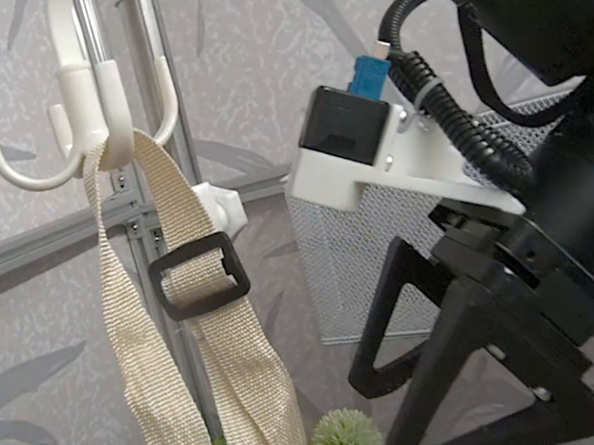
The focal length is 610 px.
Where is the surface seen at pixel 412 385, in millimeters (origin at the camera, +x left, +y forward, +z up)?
(-42, 249, -60)

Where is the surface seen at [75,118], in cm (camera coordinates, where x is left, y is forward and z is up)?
(9.1, 23.7, 4.0)

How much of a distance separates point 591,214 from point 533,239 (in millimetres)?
36

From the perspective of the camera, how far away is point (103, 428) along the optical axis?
73.4 centimetres

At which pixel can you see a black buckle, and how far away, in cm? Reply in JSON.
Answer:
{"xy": [202, 281], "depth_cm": 24.4}

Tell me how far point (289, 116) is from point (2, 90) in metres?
0.34

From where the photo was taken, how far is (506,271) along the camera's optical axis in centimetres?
23.1

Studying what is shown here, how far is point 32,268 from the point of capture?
66.8 centimetres

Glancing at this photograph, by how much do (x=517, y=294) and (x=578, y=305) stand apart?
0.03 m

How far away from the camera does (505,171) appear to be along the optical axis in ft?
0.87

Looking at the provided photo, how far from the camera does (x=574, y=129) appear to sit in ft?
0.92

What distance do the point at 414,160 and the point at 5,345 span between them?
517 mm

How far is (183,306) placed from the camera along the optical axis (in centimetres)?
24.8

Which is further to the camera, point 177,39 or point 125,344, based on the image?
point 177,39

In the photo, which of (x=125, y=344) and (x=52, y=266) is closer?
(x=125, y=344)

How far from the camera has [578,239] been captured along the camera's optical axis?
26.5 cm

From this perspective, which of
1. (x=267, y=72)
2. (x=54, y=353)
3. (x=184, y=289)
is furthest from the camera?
(x=267, y=72)

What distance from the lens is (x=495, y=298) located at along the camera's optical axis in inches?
9.02
